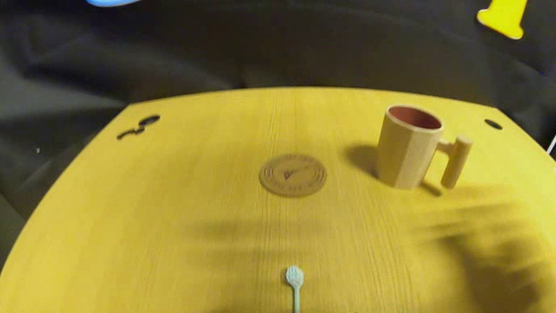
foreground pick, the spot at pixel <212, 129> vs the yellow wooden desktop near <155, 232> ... The yellow wooden desktop near <155, 232>
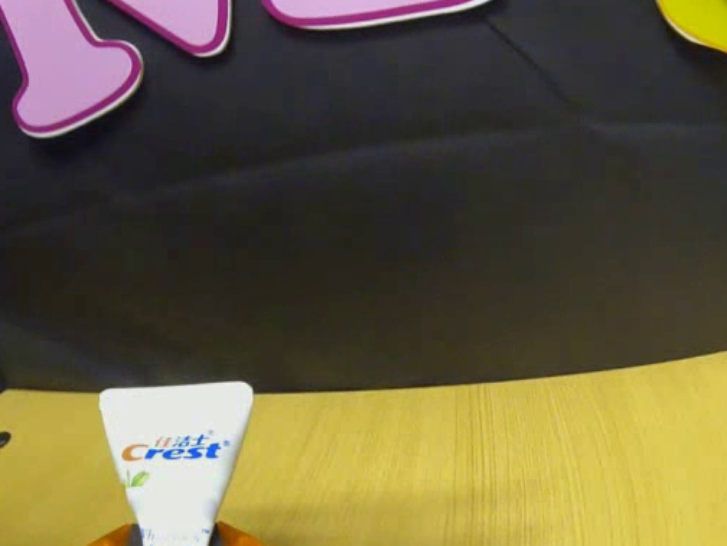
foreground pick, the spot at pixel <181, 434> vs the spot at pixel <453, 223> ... The spot at pixel <181, 434>
